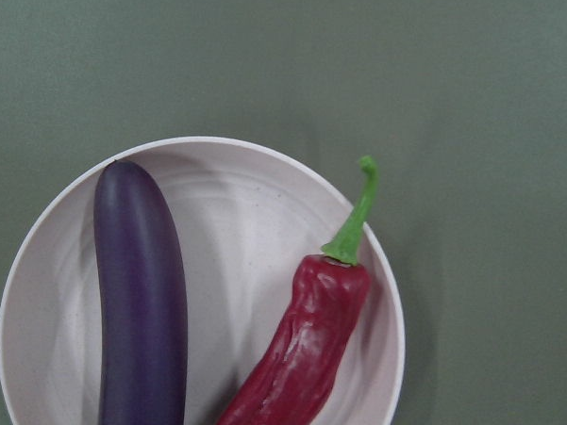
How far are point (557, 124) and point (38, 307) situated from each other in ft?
0.94

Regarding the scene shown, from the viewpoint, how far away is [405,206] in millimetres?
232

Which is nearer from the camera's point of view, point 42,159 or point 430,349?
point 430,349

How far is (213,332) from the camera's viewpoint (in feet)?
0.76

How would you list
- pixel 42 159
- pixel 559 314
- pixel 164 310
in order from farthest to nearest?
pixel 42 159, pixel 559 314, pixel 164 310

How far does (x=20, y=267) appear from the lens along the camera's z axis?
0.706ft

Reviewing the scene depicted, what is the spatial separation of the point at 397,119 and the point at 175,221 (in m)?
0.13

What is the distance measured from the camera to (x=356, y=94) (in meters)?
0.24

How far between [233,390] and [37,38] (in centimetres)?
22.8

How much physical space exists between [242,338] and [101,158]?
127mm

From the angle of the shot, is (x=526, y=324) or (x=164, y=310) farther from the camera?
(x=526, y=324)

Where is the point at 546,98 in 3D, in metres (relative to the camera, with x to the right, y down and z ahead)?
(0.137, -0.060, 0.229)

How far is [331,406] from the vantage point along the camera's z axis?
0.731 ft

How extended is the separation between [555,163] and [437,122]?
6.4 cm

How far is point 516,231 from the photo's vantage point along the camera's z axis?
0.746 ft

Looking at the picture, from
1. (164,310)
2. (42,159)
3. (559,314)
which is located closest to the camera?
(164,310)

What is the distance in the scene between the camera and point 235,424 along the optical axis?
0.660 feet

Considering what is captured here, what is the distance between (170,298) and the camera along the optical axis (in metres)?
0.20

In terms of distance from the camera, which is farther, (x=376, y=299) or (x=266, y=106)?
(x=266, y=106)

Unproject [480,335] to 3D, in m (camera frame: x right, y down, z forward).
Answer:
(0.102, 0.063, 0.226)

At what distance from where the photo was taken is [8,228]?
0.815ft

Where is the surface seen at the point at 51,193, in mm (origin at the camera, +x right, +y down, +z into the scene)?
(-131, -11, 247)

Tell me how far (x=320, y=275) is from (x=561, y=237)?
13.2 cm
